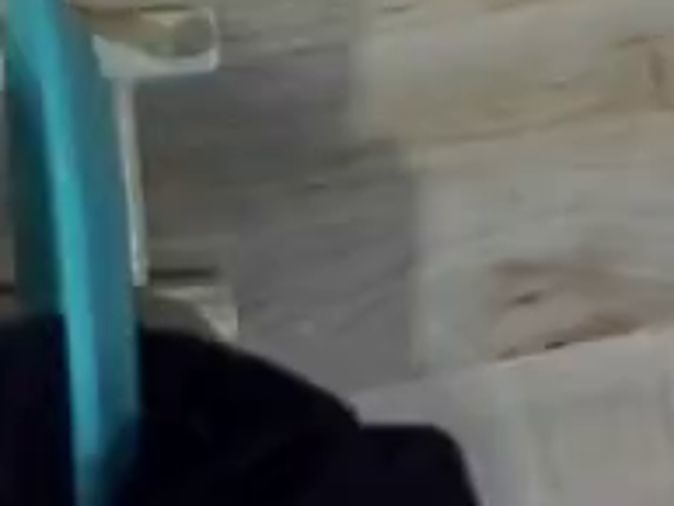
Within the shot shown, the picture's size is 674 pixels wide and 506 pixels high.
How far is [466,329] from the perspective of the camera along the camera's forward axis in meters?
0.350

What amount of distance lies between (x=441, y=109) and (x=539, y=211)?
0.038 m

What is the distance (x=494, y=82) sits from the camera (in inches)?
13.45

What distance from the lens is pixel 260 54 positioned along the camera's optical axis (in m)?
0.326

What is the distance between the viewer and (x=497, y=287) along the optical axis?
0.350 metres

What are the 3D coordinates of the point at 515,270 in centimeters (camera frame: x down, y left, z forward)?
(0.5, -4.5, 35.1)

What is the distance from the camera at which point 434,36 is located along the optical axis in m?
0.336

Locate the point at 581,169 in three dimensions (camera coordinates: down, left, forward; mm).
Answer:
(-22, -62, 351)

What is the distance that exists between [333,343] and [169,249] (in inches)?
1.98

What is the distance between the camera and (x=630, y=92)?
35.1cm

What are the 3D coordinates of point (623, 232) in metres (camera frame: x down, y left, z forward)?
(-0.005, -0.073, 0.356)

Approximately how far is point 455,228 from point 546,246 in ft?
0.082

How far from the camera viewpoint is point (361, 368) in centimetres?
34.5

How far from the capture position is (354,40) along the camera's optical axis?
0.331 metres

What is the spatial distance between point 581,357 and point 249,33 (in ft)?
0.407

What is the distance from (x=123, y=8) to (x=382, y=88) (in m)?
0.070

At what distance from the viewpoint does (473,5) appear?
337mm
